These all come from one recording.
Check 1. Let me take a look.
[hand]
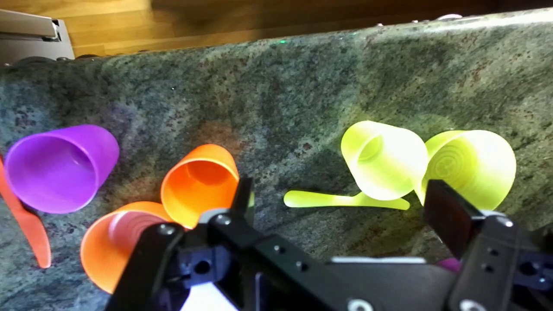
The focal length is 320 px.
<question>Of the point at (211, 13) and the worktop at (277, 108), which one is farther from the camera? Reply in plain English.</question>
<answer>The point at (211, 13) sits farther back.</answer>
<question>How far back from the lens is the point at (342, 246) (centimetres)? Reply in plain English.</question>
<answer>The depth is 44.6 cm.</answer>
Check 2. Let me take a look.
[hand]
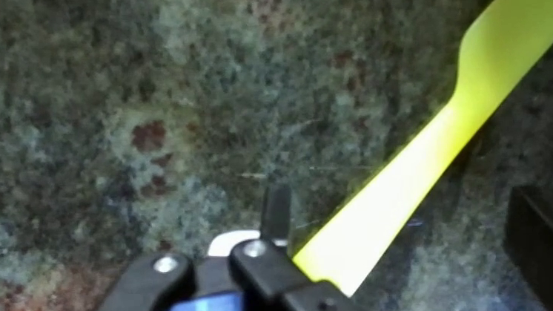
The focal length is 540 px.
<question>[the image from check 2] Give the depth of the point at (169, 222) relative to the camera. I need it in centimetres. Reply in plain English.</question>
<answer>17.4 cm from the camera.</answer>
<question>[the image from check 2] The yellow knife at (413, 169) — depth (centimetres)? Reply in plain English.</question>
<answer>It's roughly 17.1 cm from the lens.</answer>
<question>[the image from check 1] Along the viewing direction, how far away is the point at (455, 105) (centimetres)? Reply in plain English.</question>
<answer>The point at (455, 105) sits about 39.7 cm away.</answer>
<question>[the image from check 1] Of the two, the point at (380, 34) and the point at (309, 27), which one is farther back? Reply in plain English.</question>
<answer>Probably the point at (309, 27).</answer>
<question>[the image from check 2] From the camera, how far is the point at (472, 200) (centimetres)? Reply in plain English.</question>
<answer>Maybe 17.4 cm.</answer>
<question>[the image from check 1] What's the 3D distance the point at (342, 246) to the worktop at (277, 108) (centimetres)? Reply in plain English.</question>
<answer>Estimated: 21.8 cm.</answer>
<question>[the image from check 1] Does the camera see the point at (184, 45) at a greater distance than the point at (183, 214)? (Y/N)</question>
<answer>Y</answer>
